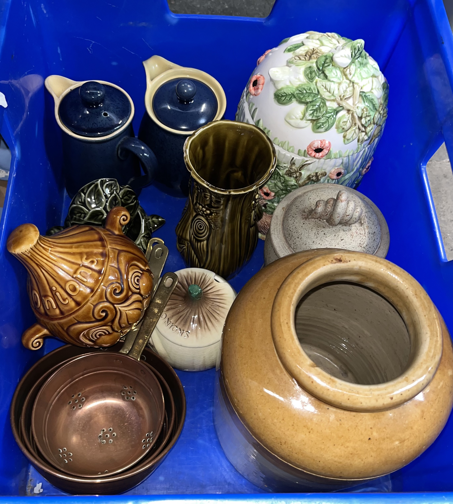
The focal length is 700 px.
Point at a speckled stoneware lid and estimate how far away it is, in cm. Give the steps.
Pixel: (327, 222)
Opposite edges: (271, 221), (386, 223)
Apparent size = √((386 - 271)² + (223 - 221)²) = 115 px
Physical size ≈ 11.5 cm
Depth = focal length · physical size / apparent size = 700 · 11.5 / 115 = 70.0 cm
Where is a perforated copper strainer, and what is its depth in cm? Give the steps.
Pixel: (103, 406)
Opposite edges: (62, 469), (177, 278)
Apparent size = √((177 - 62)² + (469 - 278)²) = 223 px
Physical size ≈ 22.4 cm
Depth = focal length · physical size / apparent size = 700 · 22.4 / 223 = 70.3 cm
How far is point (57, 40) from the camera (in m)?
0.798
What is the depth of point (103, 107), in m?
0.734
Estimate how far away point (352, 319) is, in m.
0.670
